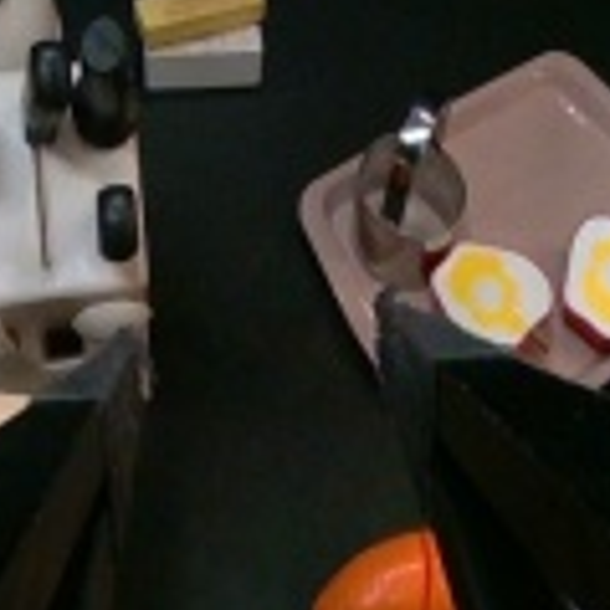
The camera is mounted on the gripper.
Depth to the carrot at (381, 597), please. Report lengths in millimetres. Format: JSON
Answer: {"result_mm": 323}
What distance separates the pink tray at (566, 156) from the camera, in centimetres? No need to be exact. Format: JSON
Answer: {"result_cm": 49}
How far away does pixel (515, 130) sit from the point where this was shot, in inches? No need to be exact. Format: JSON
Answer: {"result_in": 19}
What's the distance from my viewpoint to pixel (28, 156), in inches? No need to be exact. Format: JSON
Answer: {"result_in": 11}
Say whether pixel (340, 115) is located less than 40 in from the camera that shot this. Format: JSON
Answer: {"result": true}
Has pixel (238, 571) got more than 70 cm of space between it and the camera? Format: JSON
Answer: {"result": false}
